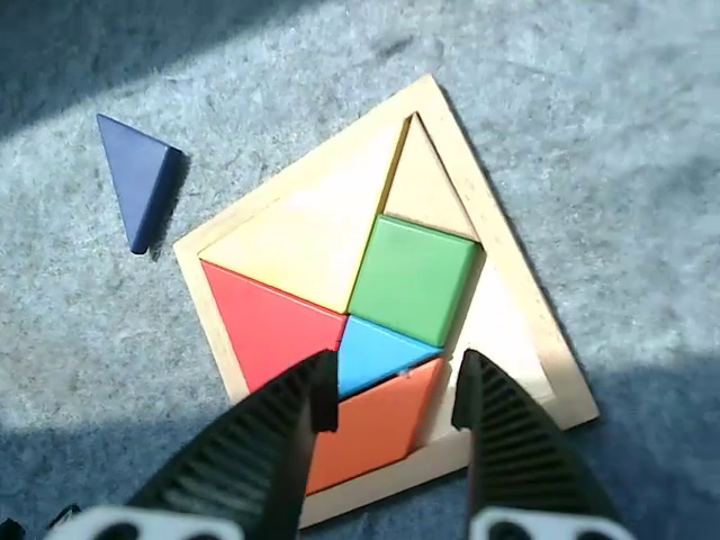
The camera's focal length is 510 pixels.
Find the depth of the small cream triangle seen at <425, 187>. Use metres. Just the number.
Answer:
0.170
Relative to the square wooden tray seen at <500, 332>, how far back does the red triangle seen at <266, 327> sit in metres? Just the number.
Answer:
0.027
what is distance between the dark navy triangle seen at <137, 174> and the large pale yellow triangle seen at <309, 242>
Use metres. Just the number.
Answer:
0.088
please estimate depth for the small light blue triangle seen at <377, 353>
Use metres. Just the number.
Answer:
0.174
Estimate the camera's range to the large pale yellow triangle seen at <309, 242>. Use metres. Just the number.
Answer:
0.185
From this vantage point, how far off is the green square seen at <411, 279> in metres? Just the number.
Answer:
0.170
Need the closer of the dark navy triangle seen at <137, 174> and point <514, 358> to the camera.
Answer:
point <514, 358>
